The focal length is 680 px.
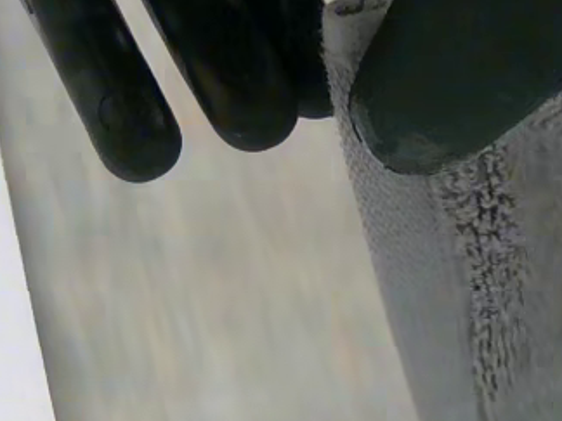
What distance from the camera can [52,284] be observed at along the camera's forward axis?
2.057 ft

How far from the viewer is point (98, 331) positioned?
24.53 inches

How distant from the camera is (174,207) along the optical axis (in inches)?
24.17

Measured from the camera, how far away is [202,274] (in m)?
0.612

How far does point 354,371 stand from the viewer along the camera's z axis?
599 mm

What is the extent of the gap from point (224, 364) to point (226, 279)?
0.074 metres

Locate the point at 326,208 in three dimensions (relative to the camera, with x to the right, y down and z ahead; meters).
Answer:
(0.041, -0.002, 0.599)

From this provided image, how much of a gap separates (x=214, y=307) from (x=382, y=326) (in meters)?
0.148

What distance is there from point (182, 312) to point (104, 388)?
9.6 cm

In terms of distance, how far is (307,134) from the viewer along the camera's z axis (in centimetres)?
60.0

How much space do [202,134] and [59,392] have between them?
26.0cm

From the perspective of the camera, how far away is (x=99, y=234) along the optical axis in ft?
2.039

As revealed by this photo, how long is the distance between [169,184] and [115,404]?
199 mm

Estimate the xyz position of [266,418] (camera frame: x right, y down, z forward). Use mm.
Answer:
(-12, 180, 608)

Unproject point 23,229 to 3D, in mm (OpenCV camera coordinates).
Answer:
(-229, 16, 629)

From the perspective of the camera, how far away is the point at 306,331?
60.3 cm

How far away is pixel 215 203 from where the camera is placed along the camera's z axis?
61.0cm
